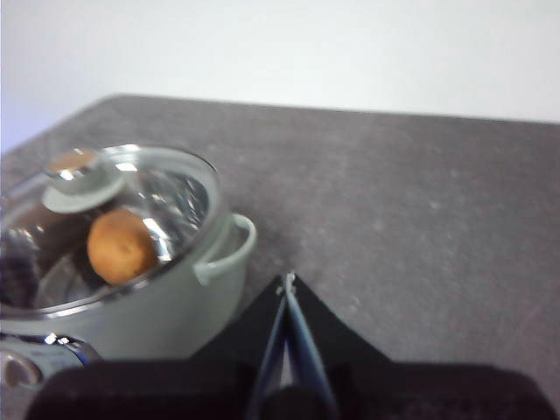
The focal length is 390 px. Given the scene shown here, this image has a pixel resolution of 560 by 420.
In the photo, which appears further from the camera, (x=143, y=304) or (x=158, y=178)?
(x=158, y=178)

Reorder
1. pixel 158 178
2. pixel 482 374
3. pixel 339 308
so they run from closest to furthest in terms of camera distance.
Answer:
pixel 482 374 → pixel 339 308 → pixel 158 178

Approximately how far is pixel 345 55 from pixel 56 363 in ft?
2.176

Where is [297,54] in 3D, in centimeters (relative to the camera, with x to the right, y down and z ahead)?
(2.0, -30.3, 77.7)

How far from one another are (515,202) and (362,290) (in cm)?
25.1

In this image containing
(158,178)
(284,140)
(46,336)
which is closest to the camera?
(46,336)

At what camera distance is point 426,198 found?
548 millimetres

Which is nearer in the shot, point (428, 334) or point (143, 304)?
point (143, 304)

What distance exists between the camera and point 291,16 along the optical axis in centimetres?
73.5

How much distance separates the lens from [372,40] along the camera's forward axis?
0.705m

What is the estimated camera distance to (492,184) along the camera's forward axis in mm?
553

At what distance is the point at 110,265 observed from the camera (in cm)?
38.1

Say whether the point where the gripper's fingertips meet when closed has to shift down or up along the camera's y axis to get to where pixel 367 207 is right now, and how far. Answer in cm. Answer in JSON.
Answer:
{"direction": "up", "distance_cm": 2.7}

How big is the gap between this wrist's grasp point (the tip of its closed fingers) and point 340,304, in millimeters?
307

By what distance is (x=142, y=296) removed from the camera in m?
0.298

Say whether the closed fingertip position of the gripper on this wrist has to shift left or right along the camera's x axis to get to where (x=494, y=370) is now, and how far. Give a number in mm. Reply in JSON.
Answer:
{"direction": "right", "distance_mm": 30}

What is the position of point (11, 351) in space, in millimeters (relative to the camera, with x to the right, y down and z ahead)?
(-206, 107, 295)

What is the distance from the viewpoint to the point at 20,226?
0.404 metres

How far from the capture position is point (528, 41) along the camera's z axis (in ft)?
2.020

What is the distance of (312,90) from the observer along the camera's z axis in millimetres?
810

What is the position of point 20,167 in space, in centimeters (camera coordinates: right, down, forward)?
(-51.0, -7.9, 75.8)

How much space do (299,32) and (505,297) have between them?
0.580 meters

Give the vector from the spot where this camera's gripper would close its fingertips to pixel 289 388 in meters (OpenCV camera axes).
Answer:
(0.001, 0.015, -0.044)

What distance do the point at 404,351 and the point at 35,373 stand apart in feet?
1.031

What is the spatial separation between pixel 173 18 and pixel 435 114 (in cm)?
56.9

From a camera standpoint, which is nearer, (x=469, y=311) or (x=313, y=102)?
(x=469, y=311)

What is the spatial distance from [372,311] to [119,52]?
2.841ft
